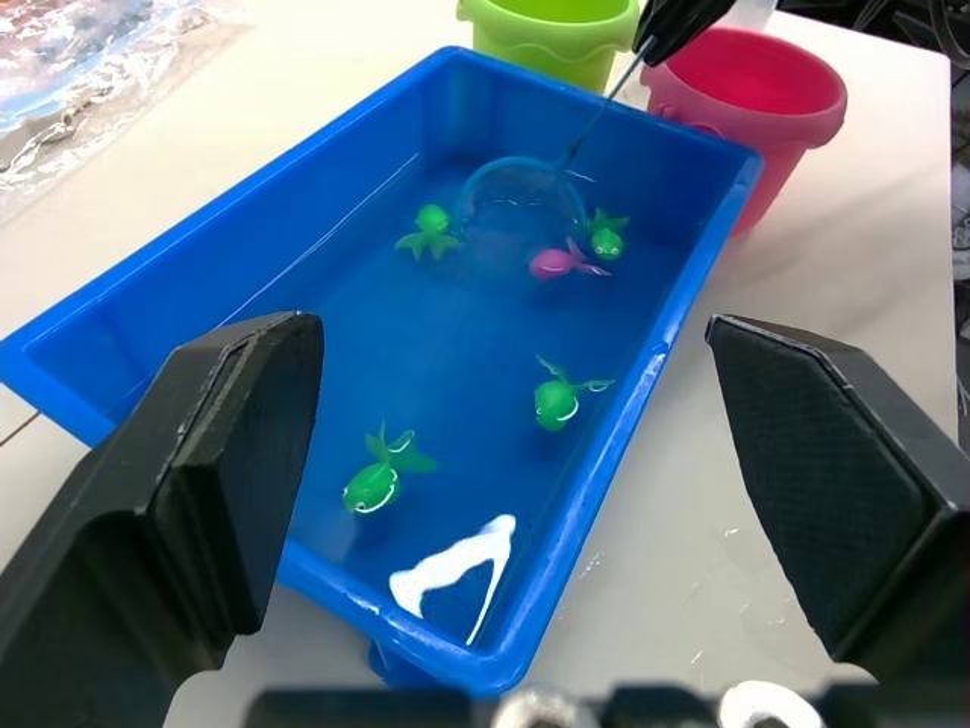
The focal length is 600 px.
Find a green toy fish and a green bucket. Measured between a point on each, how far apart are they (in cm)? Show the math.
Green toy fish: pixel (603, 228), depth ≈ 34.4 cm
Green bucket: pixel (564, 38), depth ≈ 34.0 cm
Difference in the image plane ≈ 11.1 cm
Depth difference = 34.4 - 34.0 = 0.4 cm
Distance = √(difference in the image plane² + depth difference²) = √(11.1² + 0.4²) = 11.1 cm
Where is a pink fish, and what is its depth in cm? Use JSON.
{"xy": [553, 261], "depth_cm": 32.2}
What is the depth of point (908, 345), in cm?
32.9
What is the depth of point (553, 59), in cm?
34.9
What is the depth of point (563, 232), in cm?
34.7
